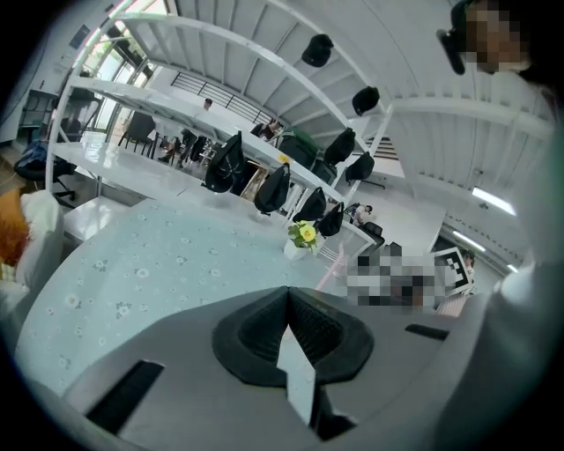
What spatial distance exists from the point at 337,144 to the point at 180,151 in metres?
3.78

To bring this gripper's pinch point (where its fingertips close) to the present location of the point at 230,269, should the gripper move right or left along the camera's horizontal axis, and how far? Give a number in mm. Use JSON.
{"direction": "left", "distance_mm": 140}

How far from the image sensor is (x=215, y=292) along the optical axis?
22.7 centimetres

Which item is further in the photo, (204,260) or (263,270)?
(263,270)

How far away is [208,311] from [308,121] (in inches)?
47.76

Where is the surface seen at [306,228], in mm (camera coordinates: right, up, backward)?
(79, -16, -470)

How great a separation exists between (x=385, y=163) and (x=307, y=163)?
3.82m

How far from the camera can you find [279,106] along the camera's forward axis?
83.1 cm

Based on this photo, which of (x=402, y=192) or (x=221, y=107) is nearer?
(x=402, y=192)

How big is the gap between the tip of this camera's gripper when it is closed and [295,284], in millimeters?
300

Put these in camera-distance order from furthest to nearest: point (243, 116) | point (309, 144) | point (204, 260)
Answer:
point (243, 116), point (309, 144), point (204, 260)

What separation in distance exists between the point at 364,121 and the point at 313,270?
4.703ft

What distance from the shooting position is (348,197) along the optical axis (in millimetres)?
927

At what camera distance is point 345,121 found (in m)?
0.65

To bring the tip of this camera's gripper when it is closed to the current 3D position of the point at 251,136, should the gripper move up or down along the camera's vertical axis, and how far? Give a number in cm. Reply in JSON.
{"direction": "up", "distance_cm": 44.3}

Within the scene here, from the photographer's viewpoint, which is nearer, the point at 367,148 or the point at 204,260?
the point at 204,260

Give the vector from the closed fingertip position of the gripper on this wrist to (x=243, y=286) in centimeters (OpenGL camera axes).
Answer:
(-10.0, -8.9, -16.9)

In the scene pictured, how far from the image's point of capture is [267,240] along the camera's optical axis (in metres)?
0.57

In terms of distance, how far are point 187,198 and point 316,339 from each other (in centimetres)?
69.3

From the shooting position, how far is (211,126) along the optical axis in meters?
0.44

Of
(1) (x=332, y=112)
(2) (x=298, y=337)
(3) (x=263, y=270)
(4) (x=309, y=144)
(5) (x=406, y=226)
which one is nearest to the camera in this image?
(2) (x=298, y=337)

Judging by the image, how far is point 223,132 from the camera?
48.7cm

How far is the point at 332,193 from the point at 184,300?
35.31 inches

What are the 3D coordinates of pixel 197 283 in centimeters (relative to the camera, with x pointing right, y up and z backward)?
(-16.8, -11.6, -22.1)

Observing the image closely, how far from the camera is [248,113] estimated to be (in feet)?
13.79

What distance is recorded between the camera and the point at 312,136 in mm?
1106

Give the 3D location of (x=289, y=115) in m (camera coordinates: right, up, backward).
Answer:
(0.044, 0.901, -0.923)
